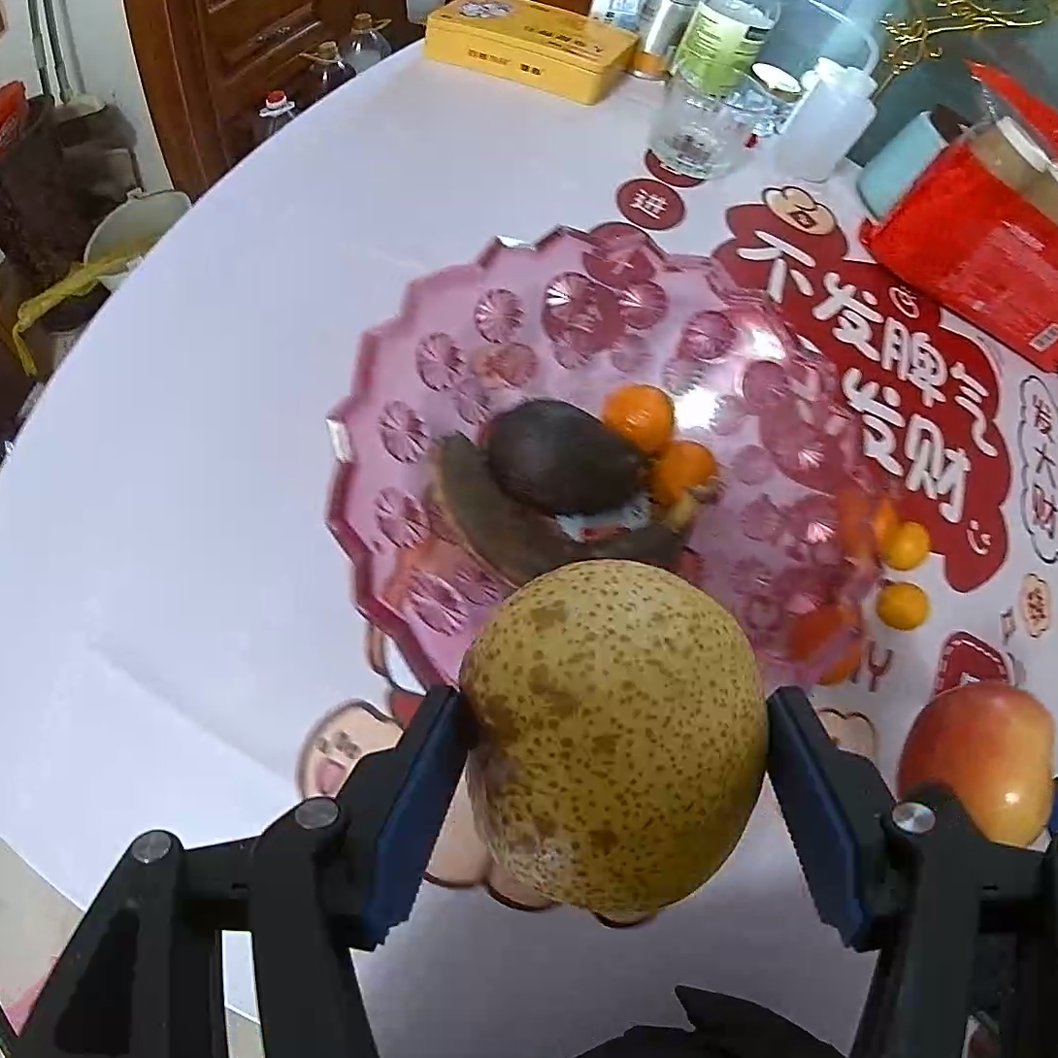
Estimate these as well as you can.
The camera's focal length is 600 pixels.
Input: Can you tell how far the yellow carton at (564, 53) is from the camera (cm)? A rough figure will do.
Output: approx. 39 centimeters
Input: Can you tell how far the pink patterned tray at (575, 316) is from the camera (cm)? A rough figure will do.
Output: approx. 32 centimeters
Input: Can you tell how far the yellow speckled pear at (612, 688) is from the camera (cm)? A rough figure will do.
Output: approx. 10 centimeters
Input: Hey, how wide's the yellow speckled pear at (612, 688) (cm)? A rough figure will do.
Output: approx. 5 centimeters
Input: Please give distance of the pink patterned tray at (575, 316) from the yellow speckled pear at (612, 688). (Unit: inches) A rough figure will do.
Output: approx. 11 inches
